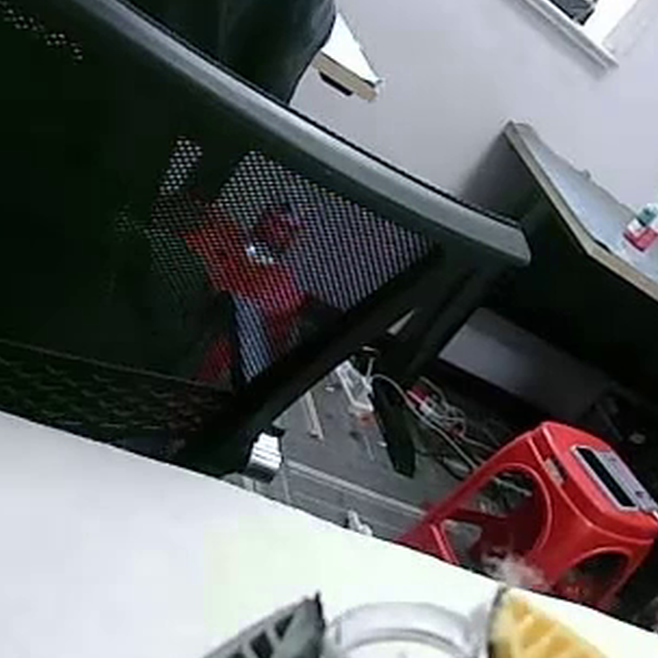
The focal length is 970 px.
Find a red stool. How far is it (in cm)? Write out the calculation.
Location: (587, 509)
Endpoints: (464, 480), (654, 539)
Size in the image = √((654 − 464)² + (539 − 480)²) = 199 px
Physical size ≈ 37.4 cm
Distance = focal length × physical size ÷ size in the image = 970 × 37.4 ÷ 199 = 182.3 cm
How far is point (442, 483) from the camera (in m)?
2.294
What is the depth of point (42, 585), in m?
0.436
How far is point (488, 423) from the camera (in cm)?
271.2
